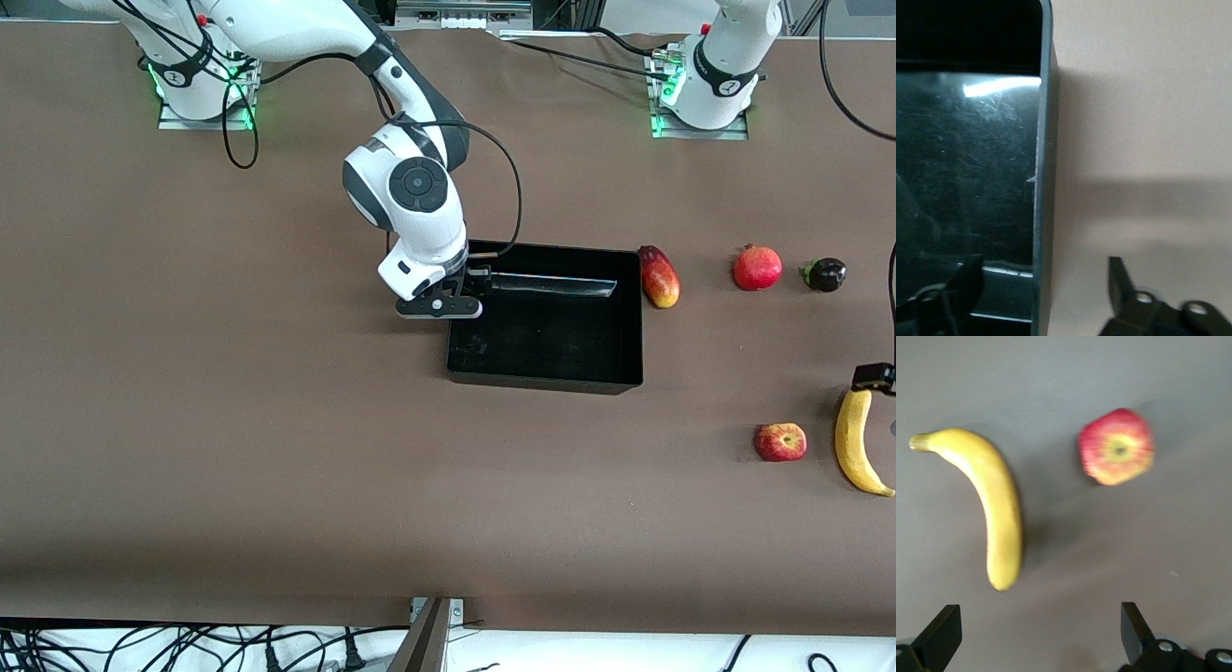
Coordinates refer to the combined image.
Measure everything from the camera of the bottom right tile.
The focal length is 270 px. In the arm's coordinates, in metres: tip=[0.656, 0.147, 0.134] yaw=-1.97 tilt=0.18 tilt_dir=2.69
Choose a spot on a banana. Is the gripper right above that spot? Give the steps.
Banana: pixel (990, 504)
Spot straight below the gripper: (1052, 525)
Error right in the picture ≈ -0.061 m
Error up in the picture ≈ 0.035 m
Picture right, in the arm's axes = (cos(yaw), sin(yaw)) = (cos(-1.97), sin(-1.97)) = (-0.389, -0.921)
Picture up, in the arm's axes = (-sin(yaw), cos(yaw)) = (0.921, -0.389)
Move = error right × picture right + error up × picture up = -0.061 × (-0.389, -0.921) + 0.035 × (0.921, -0.389) = (0.056, 0.043) m
Target = tip + move = (0.656, 0.147) + (0.056, 0.043) = (0.712, 0.190) m
Distance to move = √(0.056² + 0.043²) = 0.071 m
Lined up (within 0.02 m)? 0.071 ≥ 0.02, so no
